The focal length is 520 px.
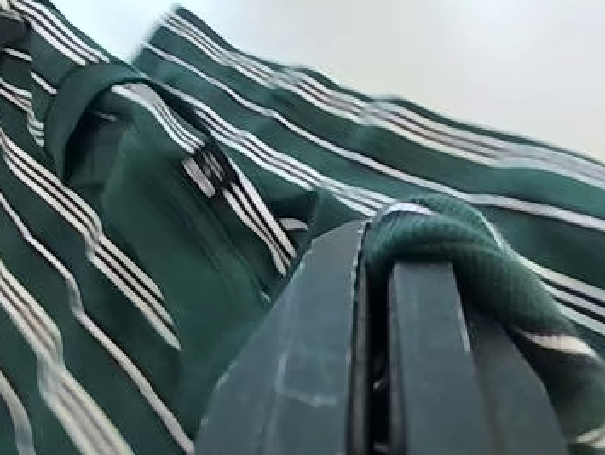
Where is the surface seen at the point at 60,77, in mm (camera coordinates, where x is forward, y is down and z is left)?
(258, -70, 112)

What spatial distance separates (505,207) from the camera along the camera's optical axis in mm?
148

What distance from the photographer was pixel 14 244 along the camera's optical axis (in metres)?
0.256

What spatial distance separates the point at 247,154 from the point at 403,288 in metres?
0.160

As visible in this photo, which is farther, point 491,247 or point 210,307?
point 210,307

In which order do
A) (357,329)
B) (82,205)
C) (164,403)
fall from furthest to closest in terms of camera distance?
1. (82,205)
2. (164,403)
3. (357,329)

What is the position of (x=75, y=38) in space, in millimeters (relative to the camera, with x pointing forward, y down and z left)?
(269, -93, 110)

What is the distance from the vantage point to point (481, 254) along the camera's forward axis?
7.1cm

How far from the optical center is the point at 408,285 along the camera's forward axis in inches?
2.68

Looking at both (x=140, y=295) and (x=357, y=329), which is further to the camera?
(x=140, y=295)

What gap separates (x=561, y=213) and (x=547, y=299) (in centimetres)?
8.0

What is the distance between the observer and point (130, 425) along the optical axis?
0.175 metres

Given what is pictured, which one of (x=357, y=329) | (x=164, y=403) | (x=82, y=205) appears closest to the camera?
(x=357, y=329)

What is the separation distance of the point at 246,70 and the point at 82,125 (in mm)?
79

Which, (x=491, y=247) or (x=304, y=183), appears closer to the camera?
(x=491, y=247)

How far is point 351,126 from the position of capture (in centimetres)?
20.5

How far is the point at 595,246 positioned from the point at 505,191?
3.2 cm

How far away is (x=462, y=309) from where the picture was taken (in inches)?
2.68

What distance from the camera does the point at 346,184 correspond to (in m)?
0.186

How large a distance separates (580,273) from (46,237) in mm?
218

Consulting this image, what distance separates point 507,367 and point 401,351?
0.042 feet

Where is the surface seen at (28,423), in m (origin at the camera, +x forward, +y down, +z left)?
(0.199, 0.070, 0.097)

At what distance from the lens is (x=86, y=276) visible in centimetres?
21.8
